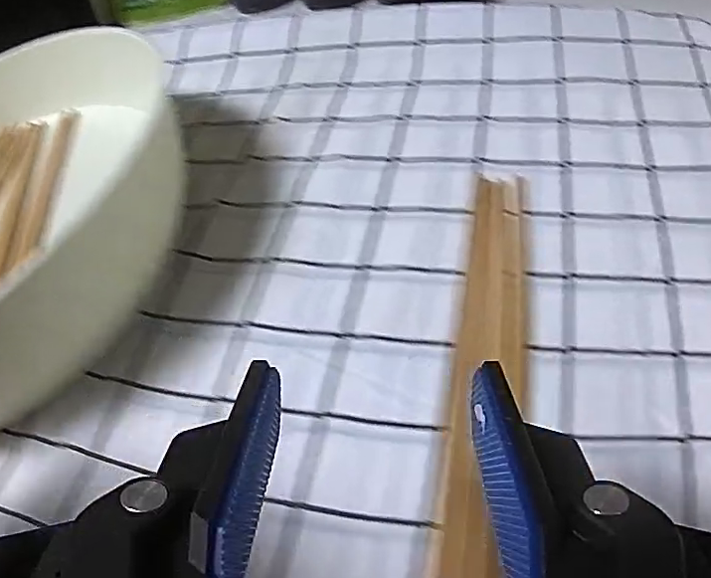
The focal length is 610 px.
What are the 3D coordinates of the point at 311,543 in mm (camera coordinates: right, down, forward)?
(-16, 90, 203)

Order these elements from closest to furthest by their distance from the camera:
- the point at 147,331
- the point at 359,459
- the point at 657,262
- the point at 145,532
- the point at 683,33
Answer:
the point at 145,532 < the point at 359,459 < the point at 657,262 < the point at 147,331 < the point at 683,33

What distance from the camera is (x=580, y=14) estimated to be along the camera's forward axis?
366 millimetres

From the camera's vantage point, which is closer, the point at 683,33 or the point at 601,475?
the point at 601,475

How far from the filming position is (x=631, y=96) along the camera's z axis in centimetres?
32.6

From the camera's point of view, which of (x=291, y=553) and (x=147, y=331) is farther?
(x=147, y=331)

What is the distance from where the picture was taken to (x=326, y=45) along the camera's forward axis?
0.410 metres

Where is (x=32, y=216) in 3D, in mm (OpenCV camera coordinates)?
(-188, -39, 319)

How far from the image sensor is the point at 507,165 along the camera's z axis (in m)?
0.311

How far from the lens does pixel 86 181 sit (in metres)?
0.334

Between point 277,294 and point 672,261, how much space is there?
18.2 centimetres

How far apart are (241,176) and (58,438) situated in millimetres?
177

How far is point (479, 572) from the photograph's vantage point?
18.3cm

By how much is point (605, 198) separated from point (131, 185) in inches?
8.69

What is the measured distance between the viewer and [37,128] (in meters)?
0.384

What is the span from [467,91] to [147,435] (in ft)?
0.874

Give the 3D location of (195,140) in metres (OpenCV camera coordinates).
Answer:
(-0.104, -0.095, 0.379)

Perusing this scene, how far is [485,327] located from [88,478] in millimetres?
177

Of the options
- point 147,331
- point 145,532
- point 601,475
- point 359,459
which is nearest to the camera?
point 145,532

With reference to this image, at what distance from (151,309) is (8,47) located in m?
0.490

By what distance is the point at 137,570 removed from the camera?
6.6cm

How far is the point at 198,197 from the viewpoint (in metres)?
0.338

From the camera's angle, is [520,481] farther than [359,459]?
No
